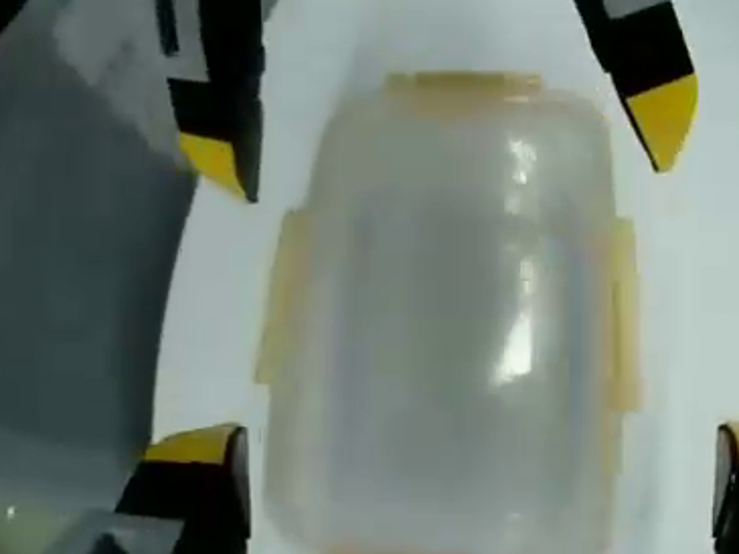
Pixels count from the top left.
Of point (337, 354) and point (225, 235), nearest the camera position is point (337, 354).
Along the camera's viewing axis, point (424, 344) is 0.195 metres out.
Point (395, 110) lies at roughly 0.239 metres from the camera.
